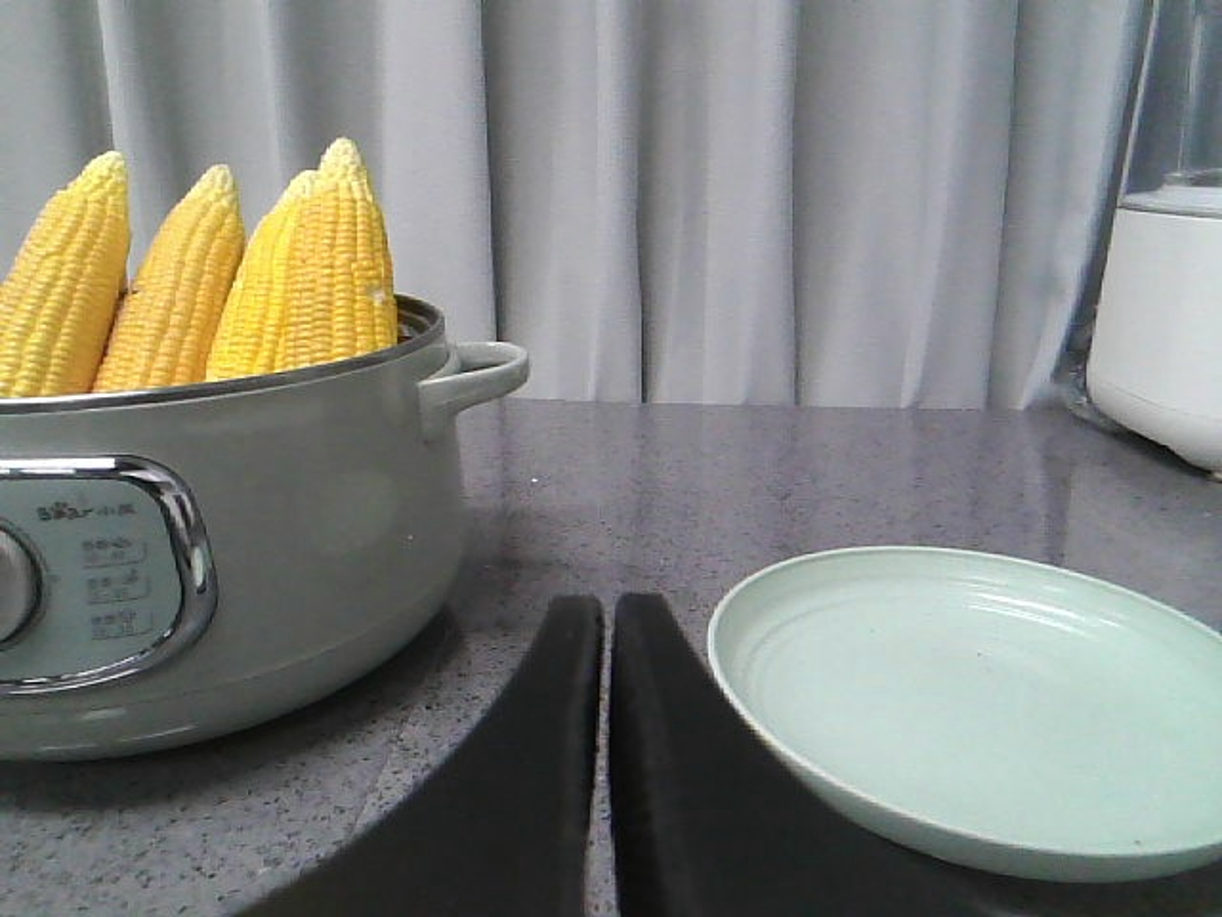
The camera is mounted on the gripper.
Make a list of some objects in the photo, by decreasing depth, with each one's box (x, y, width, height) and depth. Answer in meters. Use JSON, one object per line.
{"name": "white curtain", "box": [0, 0, 1142, 407], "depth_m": 0.760}
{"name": "white kitchen appliance", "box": [1086, 0, 136, 480], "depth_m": 0.637}
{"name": "yellow corn cob", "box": [94, 164, 150, 228], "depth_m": 0.431}
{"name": "yellow corn cob", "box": [206, 170, 111, 210], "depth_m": 0.425}
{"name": "yellow corn cob", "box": [0, 151, 130, 246], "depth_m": 0.415}
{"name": "yellow corn cob", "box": [279, 138, 118, 231], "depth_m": 0.407}
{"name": "light green plate", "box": [708, 546, 514, 335], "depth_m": 0.351}
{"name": "gray slow cooker", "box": [0, 298, 527, 460], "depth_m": 0.295}

